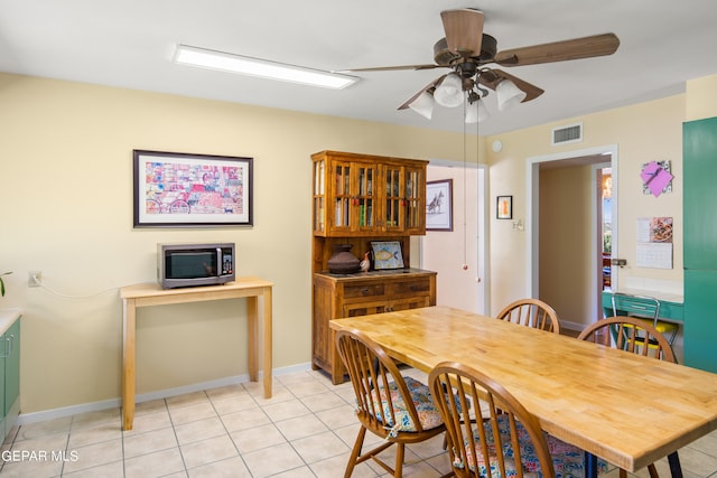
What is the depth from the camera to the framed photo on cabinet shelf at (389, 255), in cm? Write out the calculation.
Edge pixels: (371, 256), (403, 256)
True size across the view ≈ 32.5 cm
Apparent size = 403 − 371 = 32 px
Focal length ≈ 440 px
Distance = focal length × true size / apparent size = 440 × 32.5 / 32 = 446.9 cm
